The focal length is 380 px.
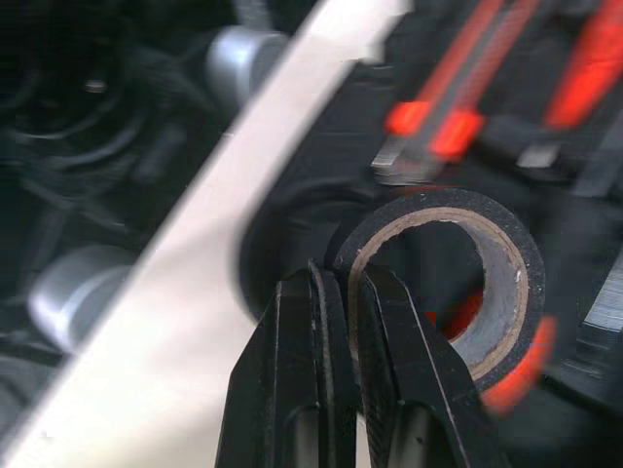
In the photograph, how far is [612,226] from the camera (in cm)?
13.0

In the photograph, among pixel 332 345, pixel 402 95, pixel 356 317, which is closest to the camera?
pixel 332 345

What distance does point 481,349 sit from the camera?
10.2 cm

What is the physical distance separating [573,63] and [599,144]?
0.035 meters

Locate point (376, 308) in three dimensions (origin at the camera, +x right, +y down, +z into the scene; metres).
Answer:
(0.013, 0.014, 0.074)

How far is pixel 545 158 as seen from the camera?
5.58 inches

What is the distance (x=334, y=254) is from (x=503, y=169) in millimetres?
91

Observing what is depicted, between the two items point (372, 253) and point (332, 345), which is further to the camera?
point (372, 253)

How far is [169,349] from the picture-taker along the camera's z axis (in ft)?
0.526

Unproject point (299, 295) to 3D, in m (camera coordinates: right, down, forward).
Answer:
(-0.002, 0.012, 0.076)

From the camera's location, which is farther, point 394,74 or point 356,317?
point 394,74

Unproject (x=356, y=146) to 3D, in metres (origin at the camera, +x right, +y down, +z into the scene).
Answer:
(0.018, -0.035, 0.152)

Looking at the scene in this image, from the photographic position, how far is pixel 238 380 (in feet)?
0.202

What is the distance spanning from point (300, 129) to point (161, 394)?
0.435 ft

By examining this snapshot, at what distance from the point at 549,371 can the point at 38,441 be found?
198 mm

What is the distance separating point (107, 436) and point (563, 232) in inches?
7.45

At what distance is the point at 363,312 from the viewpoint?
0.269ft

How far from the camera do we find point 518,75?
15.0 centimetres

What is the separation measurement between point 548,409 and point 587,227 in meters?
0.063

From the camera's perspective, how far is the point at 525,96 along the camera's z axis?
14.8 cm

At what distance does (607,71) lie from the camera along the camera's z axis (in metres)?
0.142

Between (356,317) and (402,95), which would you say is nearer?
(356,317)

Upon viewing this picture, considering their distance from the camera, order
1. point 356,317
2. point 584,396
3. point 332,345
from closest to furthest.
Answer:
point 332,345 < point 356,317 < point 584,396
